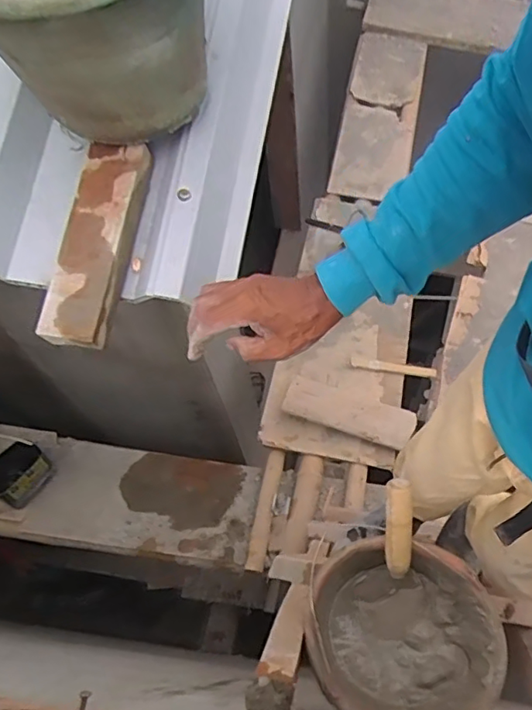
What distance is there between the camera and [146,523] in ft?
5.96

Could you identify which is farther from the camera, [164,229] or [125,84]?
[164,229]

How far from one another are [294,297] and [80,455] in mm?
1683

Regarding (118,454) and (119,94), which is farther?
(118,454)

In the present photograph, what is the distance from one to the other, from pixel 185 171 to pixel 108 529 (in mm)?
1436

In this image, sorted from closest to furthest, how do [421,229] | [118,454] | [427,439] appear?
[421,229] < [427,439] < [118,454]

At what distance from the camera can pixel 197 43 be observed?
0.58 meters

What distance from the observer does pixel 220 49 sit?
684mm

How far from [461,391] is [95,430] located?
2246 mm

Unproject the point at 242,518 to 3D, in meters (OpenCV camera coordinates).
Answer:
(-0.067, 0.543, 1.799)

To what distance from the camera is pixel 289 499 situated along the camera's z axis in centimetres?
182.4

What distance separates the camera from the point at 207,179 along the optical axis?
0.67 m

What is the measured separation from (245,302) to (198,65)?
0.870 ft

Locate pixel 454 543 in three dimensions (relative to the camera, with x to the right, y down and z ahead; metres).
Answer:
(0.386, 0.389, 1.050)

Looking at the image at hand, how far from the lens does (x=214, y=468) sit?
1.89m

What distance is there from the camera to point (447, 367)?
196.6 cm

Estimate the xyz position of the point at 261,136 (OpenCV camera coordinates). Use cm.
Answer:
(0.1, -25.9, 70.4)

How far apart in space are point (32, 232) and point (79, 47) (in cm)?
21.8

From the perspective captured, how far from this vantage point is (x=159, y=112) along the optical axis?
0.61 m

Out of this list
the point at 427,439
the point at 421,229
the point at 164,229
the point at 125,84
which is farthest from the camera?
the point at 427,439

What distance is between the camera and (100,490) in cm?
191.1

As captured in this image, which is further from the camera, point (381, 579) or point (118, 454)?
point (118, 454)

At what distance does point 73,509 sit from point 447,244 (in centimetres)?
167.9
